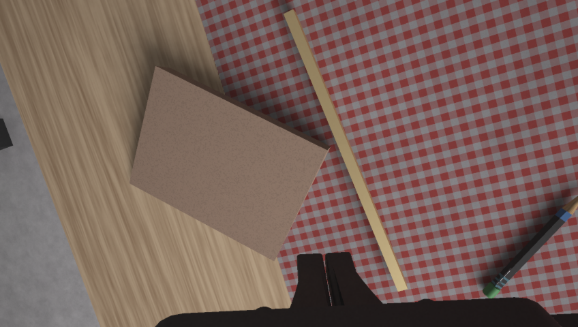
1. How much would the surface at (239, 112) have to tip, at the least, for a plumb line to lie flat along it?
~79°
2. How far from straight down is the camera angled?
~16°
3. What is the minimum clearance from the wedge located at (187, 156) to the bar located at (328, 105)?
~7 mm
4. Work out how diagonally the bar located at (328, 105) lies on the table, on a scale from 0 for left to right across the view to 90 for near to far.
~67°
